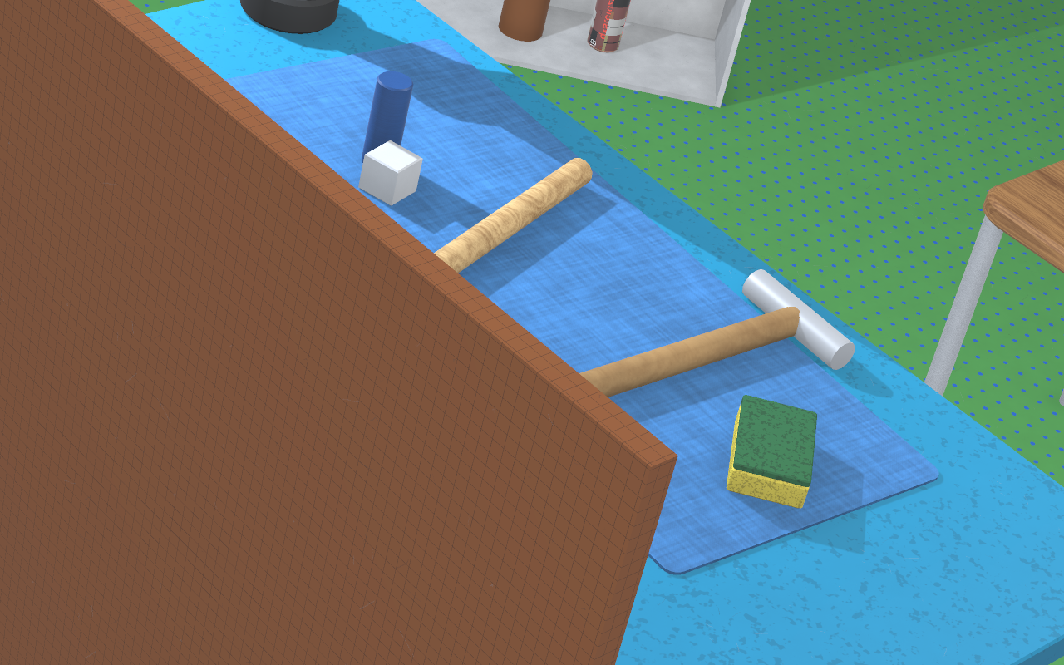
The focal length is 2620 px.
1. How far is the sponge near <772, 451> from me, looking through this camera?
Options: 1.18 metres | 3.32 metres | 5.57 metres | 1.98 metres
1.98 metres
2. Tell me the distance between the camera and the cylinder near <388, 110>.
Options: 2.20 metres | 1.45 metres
2.20 metres
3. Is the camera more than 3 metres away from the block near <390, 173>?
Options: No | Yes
No
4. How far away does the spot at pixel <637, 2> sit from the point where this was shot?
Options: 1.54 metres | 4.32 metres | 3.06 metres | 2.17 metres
4.32 metres
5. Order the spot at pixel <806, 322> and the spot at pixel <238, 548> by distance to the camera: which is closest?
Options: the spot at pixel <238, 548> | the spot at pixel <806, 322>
the spot at pixel <238, 548>
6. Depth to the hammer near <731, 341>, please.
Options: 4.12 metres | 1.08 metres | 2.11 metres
2.11 metres
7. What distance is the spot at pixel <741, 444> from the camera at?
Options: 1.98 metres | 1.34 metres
1.98 metres
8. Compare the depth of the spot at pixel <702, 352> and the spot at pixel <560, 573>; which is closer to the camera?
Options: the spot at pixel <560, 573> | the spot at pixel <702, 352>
the spot at pixel <560, 573>
